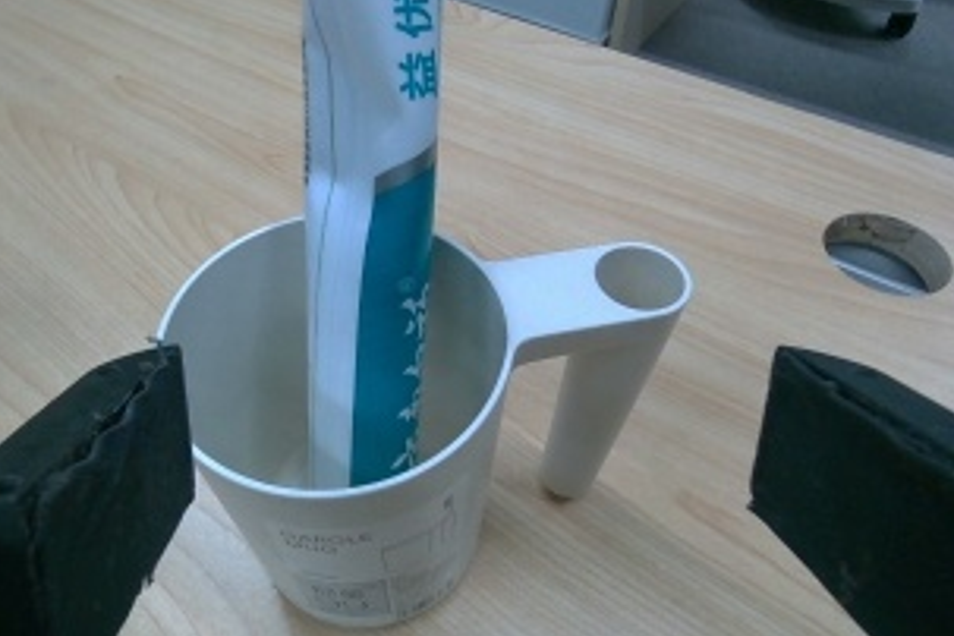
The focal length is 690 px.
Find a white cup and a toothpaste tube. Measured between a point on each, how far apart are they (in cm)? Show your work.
White cup: at (376, 546), depth ≈ 14.3 cm
Toothpaste tube: at (369, 221), depth ≈ 12.9 cm
Offset in the image plane ≈ 6.5 cm
Depth offset = 14.3 - 12.9 = 1.4 cm
Straight-line distance = √(offset in the image plane² + depth offset²) = √(6.5² + 1.4²) = 6.6 cm
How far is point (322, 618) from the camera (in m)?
0.192
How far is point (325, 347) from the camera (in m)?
0.145
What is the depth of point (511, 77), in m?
0.375
